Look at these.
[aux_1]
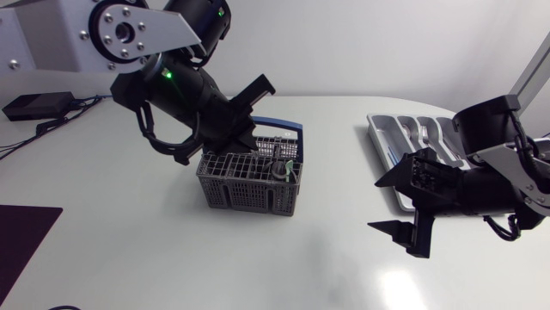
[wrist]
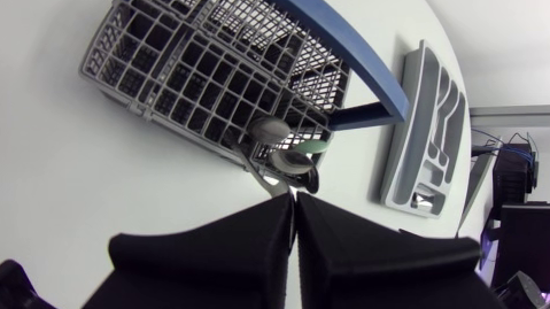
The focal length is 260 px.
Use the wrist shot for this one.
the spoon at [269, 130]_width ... 0.024 m
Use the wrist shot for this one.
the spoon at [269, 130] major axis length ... 0.036 m
